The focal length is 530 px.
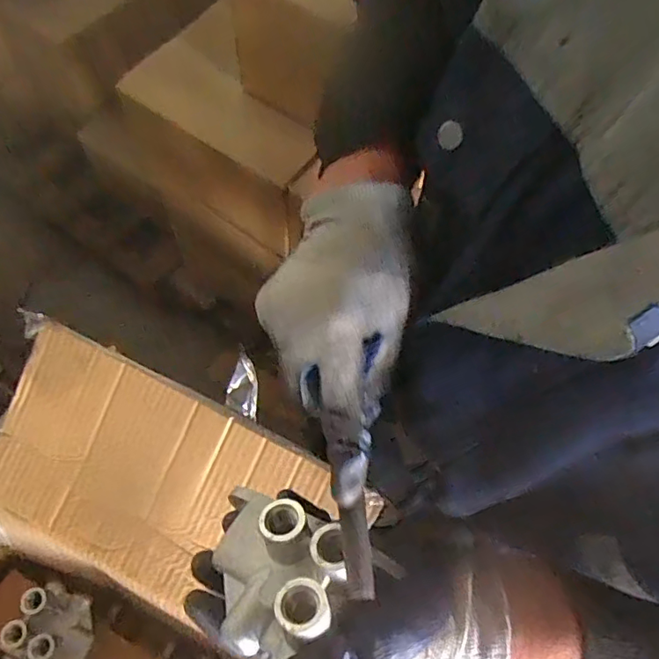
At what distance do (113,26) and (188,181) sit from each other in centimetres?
70.5

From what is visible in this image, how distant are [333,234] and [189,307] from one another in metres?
1.189

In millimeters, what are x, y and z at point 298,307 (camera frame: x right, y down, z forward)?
(-17, -12, 294)

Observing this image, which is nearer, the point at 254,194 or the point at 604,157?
the point at 604,157

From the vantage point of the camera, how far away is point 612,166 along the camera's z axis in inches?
8.04

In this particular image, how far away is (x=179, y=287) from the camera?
4.674ft

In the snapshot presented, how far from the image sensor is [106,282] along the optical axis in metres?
1.476

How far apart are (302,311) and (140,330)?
4.121ft

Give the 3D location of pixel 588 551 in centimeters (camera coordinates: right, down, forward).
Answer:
(13.5, 11.6, 28.2)

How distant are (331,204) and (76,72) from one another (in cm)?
159.5

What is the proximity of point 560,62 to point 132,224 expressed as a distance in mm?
1395

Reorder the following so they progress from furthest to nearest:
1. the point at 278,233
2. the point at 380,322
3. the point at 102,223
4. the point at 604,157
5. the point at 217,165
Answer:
1. the point at 102,223
2. the point at 278,233
3. the point at 217,165
4. the point at 380,322
5. the point at 604,157

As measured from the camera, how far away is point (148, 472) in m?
0.513

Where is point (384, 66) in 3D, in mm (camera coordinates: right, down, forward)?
(36, -171, 354)

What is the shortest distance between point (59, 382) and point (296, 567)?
338mm

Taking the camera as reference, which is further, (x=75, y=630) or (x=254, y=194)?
(x=254, y=194)

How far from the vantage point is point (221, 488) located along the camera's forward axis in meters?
0.500

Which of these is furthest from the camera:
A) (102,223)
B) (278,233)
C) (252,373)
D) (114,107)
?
(102,223)

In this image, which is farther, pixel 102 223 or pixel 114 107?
pixel 102 223

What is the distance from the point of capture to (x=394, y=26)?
352mm

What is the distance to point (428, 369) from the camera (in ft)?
0.997

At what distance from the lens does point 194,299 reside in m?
1.425

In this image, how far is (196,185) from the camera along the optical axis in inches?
39.82
